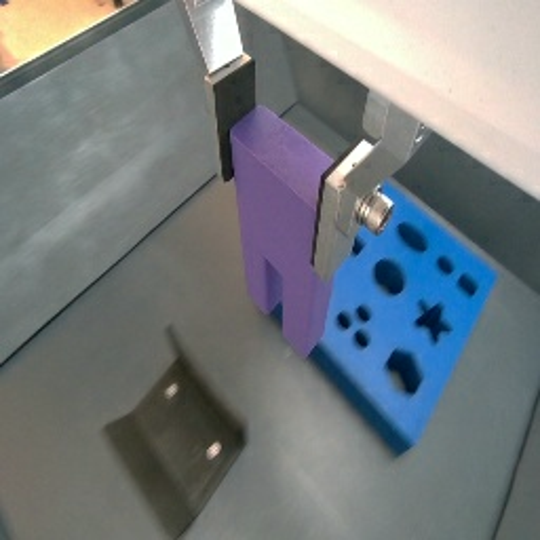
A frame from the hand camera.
Order the surface at (201, 36) and the surface at (163, 467) by distance to the camera: which is closest? The surface at (201, 36).
Give the depth of the surface at (351, 20) relative to the camera. Give it in cm. About 7.5 cm.
Distance from camera to the surface at (279, 110): does it exceed 140 cm? No.
The surface at (287, 72) is less than 46 cm from camera, true? No.
Report the point-to-point distance between the surface at (249, 167) and the surface at (163, 467). Give it in cm. About 31.8 cm.
Depth-wise, the surface at (249, 167) or the surface at (328, 448): which comes first? The surface at (249, 167).
